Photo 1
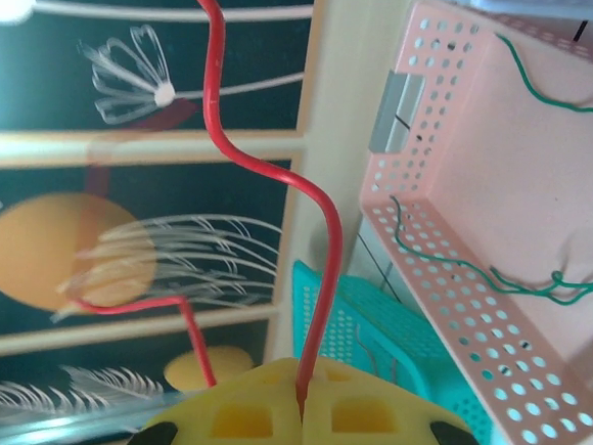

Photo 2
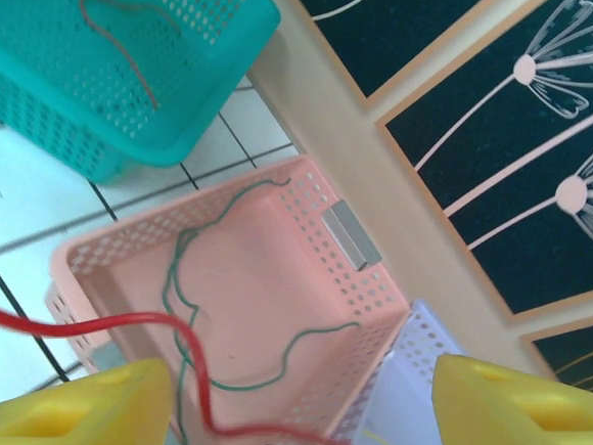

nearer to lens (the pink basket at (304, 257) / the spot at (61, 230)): The spot at (61, 230)
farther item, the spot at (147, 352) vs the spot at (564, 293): The spot at (564, 293)
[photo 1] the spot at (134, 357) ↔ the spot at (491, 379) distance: 65.0 centimetres
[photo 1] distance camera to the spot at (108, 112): 45.9 centimetres
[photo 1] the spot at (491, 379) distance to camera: 28.7 centimetres
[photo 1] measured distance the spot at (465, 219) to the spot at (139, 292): 50.0 centimetres
